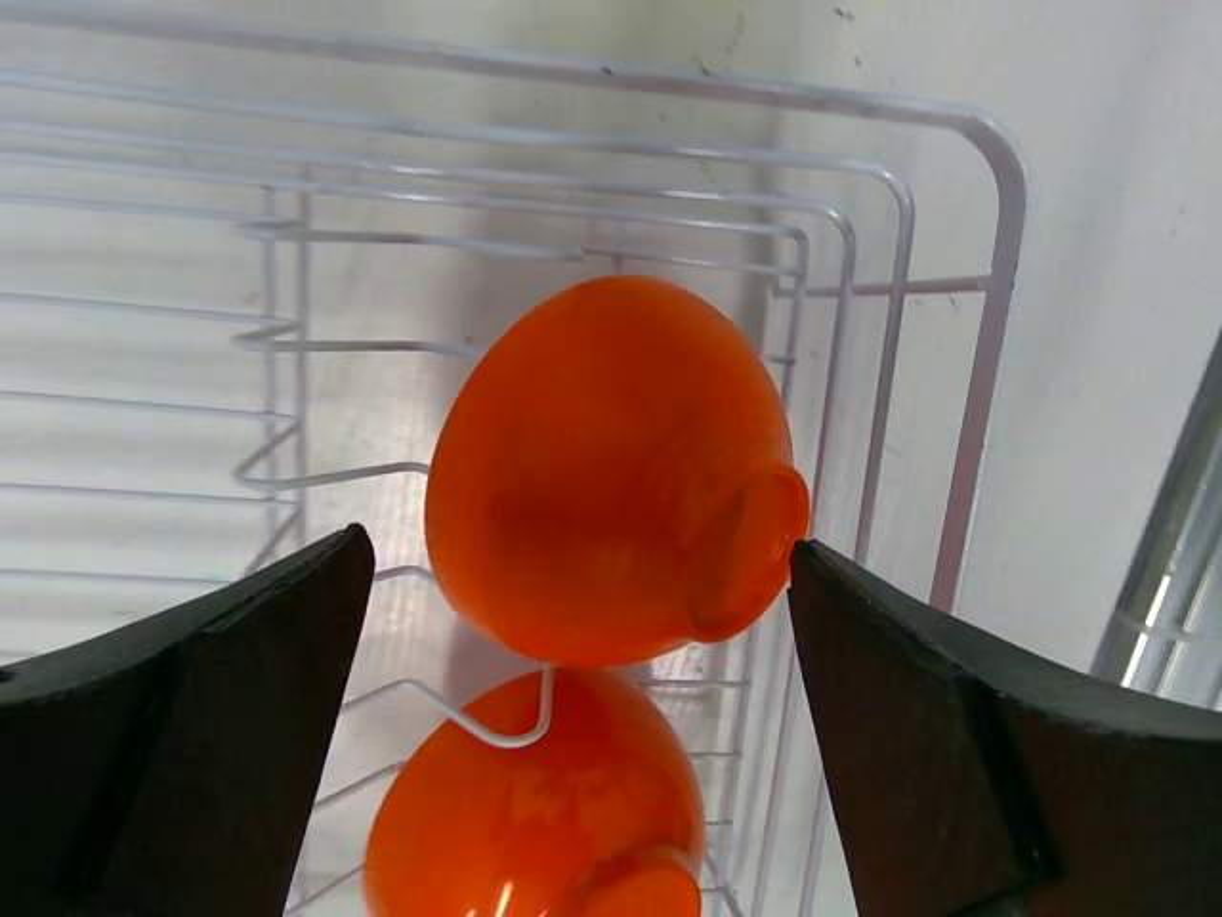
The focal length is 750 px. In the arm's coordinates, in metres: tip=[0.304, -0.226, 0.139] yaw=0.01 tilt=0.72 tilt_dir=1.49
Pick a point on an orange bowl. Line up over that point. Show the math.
Orange bowl: at (611, 469)
Going straight down, the gripper lands at: (576, 533)
Offset right in the image ≈ 0.007 m
Offset up in the image ≈ 0.014 m
Image right, in the arm's axes = (cos(yaw), sin(yaw)) = (cos(0.01), sin(0.01)) = (1.000, 0.010)
Image up, in the arm's axes = (-sin(yaw), cos(yaw)) = (-0.010, 1.000)
Move = offset right × image right + offset up × image up = 0.007 × (1.000, 0.010) + 0.014 × (-0.010, 1.000) = (0.007, 0.014) m
New position = tip + move = (0.304, -0.226) + (0.007, 0.014) = (0.311, -0.212) m
Distance to move = √(0.007² + 0.014²) = 0.016 m
Lined up already (within 0.02 m)? 0.016 < 0.02, so yes
